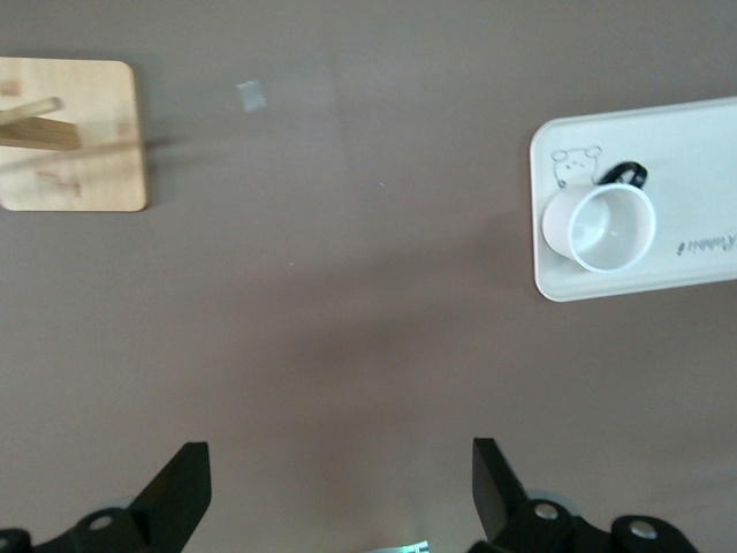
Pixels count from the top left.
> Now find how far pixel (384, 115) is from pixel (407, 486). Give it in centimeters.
49.3 cm
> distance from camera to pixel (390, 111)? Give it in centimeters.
50.8 cm
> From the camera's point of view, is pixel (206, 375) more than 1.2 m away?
no
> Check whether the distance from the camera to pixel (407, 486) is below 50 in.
yes
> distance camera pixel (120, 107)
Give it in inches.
19.2 in
